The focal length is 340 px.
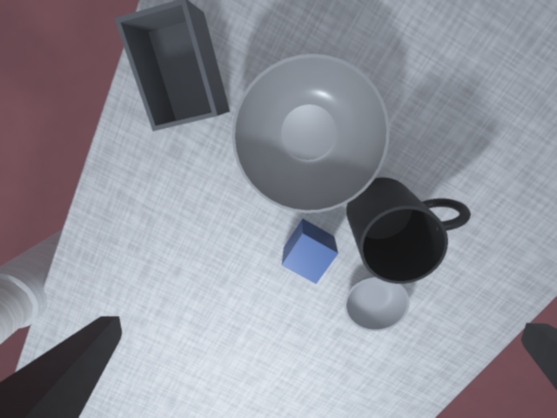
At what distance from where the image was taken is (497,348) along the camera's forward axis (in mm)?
471

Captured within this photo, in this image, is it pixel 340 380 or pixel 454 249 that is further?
pixel 340 380

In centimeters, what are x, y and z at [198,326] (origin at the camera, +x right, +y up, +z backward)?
(-11.4, -16.9, -49.1)

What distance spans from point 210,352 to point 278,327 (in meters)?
0.113

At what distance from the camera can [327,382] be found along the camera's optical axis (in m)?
0.510

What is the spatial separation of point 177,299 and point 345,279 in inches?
9.11

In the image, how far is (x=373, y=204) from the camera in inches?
13.20

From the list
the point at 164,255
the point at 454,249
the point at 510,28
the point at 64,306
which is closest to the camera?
the point at 510,28

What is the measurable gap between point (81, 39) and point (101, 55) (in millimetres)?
71

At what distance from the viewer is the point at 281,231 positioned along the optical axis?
432mm

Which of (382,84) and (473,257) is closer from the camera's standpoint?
(382,84)

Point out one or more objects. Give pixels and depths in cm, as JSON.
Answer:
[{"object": "bowl", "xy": [311, 133], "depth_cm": 38.5}, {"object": "bin", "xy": [173, 64], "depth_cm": 37.1}, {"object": "cube", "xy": [309, 251], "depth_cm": 38.7}, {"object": "mug", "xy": [402, 232], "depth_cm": 41.3}]

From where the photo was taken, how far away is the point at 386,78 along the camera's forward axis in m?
0.365

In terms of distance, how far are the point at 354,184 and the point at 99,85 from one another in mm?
1040

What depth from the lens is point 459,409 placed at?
4.744 feet

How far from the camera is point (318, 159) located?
395mm

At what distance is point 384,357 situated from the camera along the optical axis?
488 mm

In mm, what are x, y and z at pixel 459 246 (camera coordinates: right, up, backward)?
(225, -47, -424)
